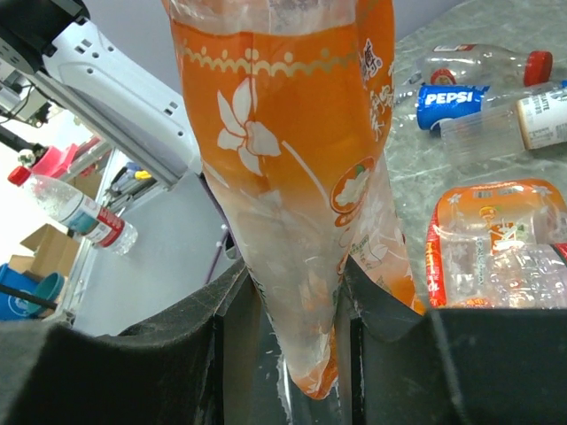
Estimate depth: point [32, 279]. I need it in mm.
2355 mm from the camera.
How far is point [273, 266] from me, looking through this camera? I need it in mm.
Around 98 mm.
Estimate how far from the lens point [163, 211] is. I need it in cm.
Around 78.6 cm.
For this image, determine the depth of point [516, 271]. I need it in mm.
Maybe 263 mm.
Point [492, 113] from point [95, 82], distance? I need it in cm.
approx 42.4 cm
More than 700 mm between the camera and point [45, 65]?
No.
